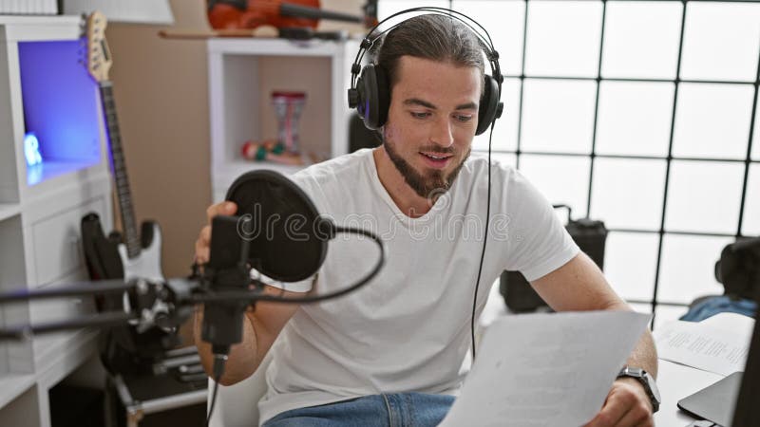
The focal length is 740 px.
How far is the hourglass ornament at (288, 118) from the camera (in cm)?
249.8
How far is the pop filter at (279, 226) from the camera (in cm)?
89.8
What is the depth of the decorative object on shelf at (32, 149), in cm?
214.1
